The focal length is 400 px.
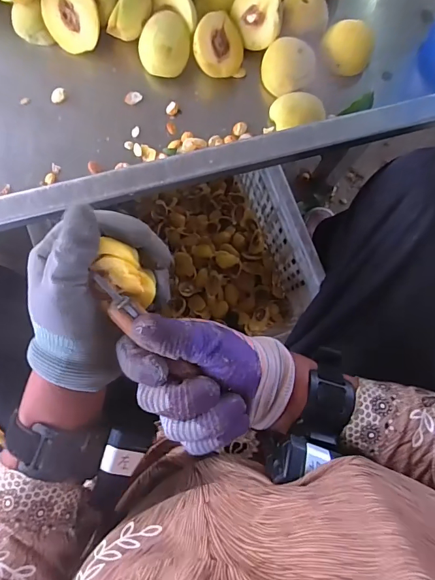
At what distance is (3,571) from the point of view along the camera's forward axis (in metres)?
0.259

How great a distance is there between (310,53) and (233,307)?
0.431 metres

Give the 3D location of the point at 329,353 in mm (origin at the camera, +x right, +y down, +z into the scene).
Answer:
(92, 52, 328)

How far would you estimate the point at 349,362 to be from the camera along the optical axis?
0.405 metres

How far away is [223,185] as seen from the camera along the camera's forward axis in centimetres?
76.1

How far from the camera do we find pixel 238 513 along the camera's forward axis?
26.8 cm

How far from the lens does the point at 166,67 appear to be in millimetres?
419

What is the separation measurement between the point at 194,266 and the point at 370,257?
403 millimetres

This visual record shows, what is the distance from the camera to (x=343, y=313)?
401 mm

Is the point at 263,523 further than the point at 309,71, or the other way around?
the point at 309,71

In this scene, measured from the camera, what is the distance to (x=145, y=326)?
26.4 cm

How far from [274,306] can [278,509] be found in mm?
531

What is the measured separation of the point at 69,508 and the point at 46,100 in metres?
0.407

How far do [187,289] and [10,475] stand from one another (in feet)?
1.587

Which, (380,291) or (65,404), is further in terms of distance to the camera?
(380,291)

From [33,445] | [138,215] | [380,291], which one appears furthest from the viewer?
[138,215]

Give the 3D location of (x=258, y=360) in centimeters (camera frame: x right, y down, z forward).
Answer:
(2.9, 5.0, 28.4)

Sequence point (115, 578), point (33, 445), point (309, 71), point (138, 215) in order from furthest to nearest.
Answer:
point (138, 215) > point (309, 71) > point (33, 445) > point (115, 578)

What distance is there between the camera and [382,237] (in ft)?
1.235

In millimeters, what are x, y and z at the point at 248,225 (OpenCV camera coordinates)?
(60, -124, 770)

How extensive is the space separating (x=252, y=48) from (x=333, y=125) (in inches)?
5.46

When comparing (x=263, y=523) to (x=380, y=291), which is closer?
(x=263, y=523)

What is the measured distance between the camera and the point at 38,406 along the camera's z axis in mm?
279
